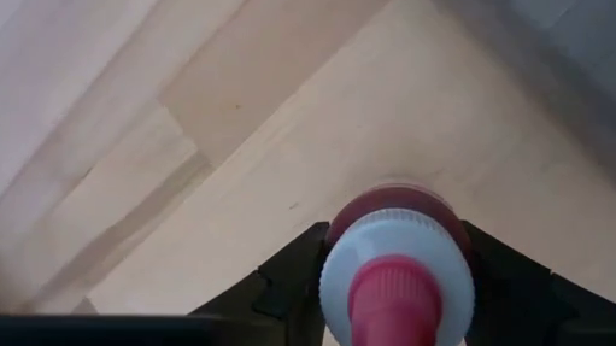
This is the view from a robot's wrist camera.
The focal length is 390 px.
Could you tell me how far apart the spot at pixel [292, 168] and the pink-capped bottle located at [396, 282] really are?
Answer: I get 0.121 m.
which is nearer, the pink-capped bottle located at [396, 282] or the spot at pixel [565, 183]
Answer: The pink-capped bottle located at [396, 282], I think.
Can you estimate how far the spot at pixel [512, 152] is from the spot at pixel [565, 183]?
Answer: I'd say 0.024 m.
